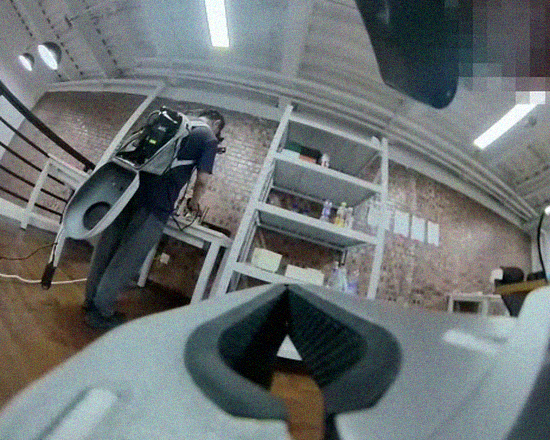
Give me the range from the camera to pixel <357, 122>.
2.12 meters
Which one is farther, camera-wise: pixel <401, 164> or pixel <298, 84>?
pixel <401, 164>
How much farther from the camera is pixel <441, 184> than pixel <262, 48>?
0.44 meters
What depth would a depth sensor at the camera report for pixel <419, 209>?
1.92 meters
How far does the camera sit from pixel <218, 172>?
1.84 meters
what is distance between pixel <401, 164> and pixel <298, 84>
1.74 meters
